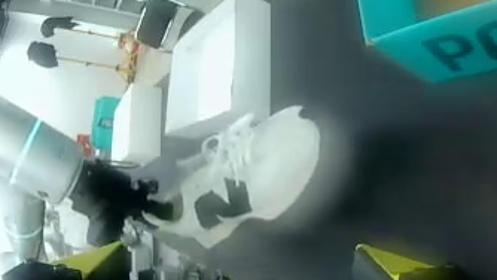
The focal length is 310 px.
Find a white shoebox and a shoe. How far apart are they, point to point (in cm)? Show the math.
White shoebox: pixel (232, 64), depth ≈ 63.8 cm
Shoe: pixel (259, 166), depth ≈ 36.5 cm
Gap across the image ≈ 18.5 cm
Depth gap = 63.8 - 36.5 = 27.3 cm
Total distance = sqrt(gap across the image^2 + depth gap^2) = sqrt(18.5^2 + 27.3^2) = 33.0 cm
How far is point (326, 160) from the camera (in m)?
0.528
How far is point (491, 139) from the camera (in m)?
0.295
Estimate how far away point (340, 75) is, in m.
0.520
